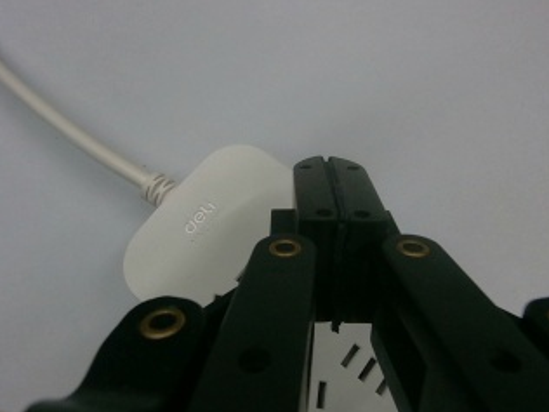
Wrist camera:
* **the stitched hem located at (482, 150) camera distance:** not in the image
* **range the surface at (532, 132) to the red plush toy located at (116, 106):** not in view
